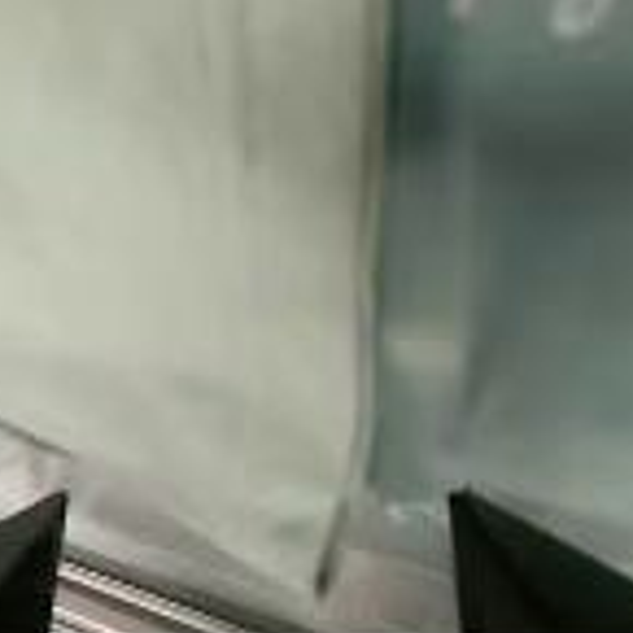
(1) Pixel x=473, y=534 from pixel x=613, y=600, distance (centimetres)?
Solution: 3.9cm
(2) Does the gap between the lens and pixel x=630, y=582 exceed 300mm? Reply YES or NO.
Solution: NO
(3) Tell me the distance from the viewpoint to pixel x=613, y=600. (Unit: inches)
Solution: 5.7in
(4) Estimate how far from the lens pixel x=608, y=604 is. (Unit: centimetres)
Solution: 14.4cm
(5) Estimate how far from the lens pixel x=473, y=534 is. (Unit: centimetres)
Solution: 18.2cm
